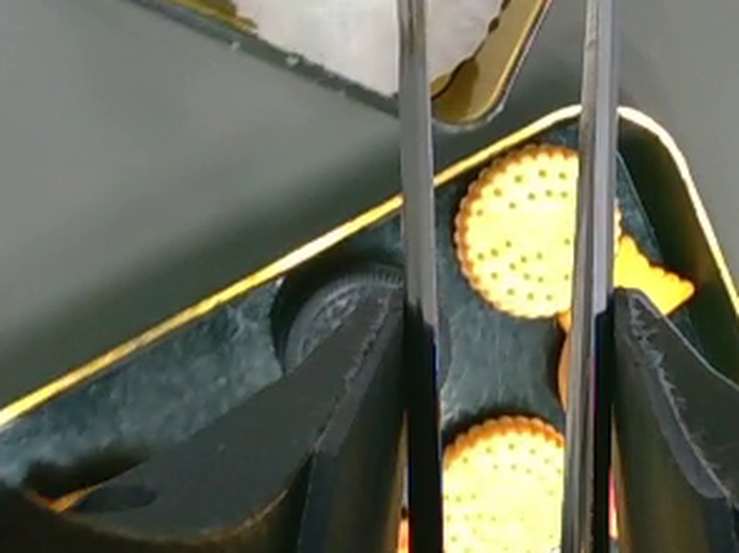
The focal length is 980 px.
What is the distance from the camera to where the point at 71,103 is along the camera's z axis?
25.3 centimetres

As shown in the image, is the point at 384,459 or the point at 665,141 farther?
the point at 665,141

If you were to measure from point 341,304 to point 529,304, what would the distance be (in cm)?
5.3

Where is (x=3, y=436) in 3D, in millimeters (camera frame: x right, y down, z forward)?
(-94, 41, 274)

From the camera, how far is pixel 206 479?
0.082 m

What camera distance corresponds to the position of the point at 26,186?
0.258m

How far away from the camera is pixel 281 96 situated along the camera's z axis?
10.29 inches

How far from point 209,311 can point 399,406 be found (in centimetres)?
13.1

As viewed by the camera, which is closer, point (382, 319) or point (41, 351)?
point (382, 319)

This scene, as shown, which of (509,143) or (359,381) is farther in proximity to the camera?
(509,143)

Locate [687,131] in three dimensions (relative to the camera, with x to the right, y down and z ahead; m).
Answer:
(0.097, -0.044, 0.286)

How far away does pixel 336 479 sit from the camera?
0.302ft

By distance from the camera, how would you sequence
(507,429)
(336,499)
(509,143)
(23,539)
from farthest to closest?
1. (507,429)
2. (509,143)
3. (336,499)
4. (23,539)

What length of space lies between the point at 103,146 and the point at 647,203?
0.499 feet

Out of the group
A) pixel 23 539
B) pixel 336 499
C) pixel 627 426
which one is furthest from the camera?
pixel 627 426

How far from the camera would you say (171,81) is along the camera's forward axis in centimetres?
25.6

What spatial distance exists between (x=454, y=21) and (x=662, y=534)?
17.7 cm

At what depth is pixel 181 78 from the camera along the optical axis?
256 millimetres

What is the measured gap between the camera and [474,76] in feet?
0.803

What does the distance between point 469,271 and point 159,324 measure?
8.5 cm

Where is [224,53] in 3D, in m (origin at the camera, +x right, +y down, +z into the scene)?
(-0.037, -0.058, 0.256)

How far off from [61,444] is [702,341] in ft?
0.622

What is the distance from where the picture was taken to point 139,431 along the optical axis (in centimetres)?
28.0
